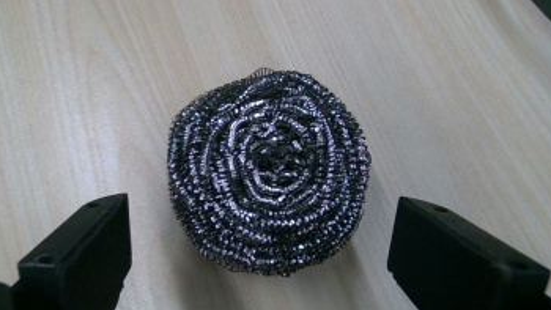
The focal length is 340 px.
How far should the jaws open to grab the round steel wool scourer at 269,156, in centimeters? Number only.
5.5
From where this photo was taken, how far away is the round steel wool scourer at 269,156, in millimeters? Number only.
89
